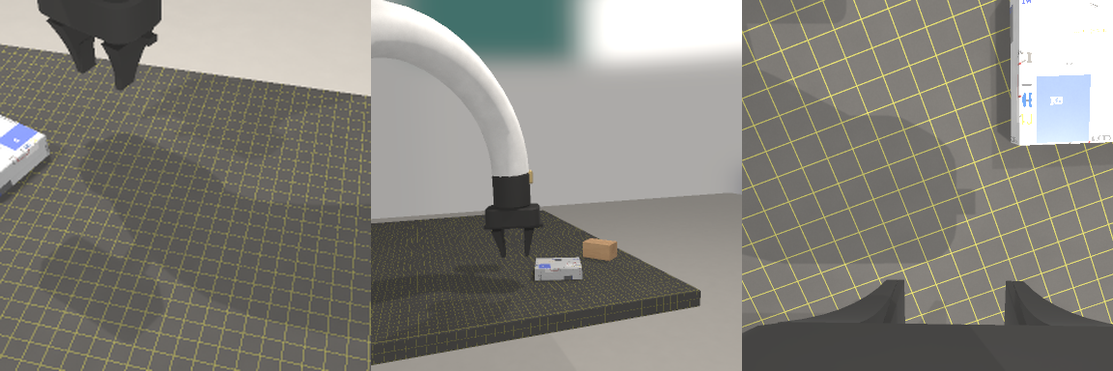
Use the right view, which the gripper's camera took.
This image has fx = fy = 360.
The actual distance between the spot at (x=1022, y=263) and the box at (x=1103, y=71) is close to 9.9 cm.
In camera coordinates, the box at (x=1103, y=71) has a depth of 14.5 cm.
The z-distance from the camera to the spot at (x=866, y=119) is 17.7 cm.
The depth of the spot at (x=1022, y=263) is 18.5 cm.
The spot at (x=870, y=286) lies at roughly 19.2 cm from the camera.
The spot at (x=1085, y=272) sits 18.4 cm from the camera.
